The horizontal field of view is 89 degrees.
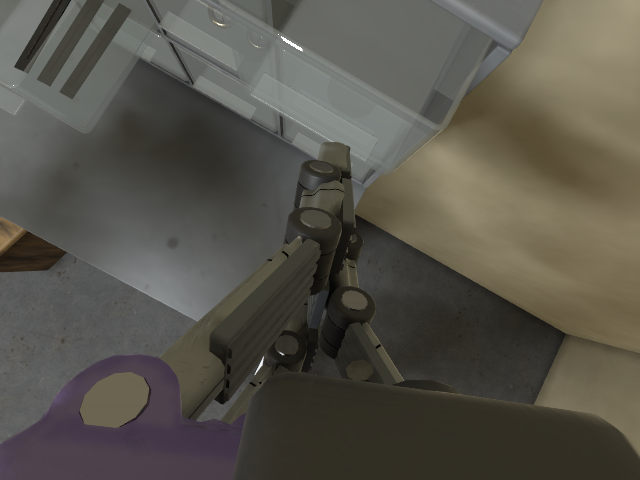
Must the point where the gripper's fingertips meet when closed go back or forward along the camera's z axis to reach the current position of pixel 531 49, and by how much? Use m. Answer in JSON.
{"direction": "forward", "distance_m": 0.171}

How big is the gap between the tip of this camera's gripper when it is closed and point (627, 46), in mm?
331

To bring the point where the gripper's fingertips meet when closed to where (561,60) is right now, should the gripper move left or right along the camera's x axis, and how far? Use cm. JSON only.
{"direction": "right", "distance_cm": 23.4}

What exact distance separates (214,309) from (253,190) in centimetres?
38.2

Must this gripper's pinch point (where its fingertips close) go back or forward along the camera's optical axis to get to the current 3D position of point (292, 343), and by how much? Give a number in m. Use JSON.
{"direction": "back", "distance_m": 0.036}

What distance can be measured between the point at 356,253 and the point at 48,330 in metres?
1.541

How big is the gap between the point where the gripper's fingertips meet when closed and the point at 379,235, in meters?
1.236

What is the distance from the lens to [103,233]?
1.351 feet

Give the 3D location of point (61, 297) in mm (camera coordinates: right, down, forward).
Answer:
(-976, 217, 1238)

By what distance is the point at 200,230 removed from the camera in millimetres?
423

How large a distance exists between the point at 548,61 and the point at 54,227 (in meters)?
0.586

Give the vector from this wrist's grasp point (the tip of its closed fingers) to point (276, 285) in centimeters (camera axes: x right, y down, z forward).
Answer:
(-1.0, 1.4, -8.8)

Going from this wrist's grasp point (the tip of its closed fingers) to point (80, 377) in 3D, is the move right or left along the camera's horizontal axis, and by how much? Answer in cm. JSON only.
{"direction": "left", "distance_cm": 3.3}

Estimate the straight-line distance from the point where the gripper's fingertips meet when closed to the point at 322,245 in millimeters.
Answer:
71

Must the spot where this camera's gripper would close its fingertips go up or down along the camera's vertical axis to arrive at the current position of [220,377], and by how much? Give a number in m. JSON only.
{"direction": "down", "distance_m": 0.028}

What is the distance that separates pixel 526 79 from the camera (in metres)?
0.359

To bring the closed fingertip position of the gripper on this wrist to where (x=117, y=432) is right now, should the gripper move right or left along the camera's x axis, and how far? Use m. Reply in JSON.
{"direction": "left", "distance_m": 0.025}

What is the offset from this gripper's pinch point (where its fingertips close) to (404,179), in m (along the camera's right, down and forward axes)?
(0.199, -0.139, 0.623)

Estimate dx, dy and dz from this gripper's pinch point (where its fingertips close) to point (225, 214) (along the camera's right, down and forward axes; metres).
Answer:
(-0.124, -0.029, 0.273)

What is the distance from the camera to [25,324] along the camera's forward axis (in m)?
1.221
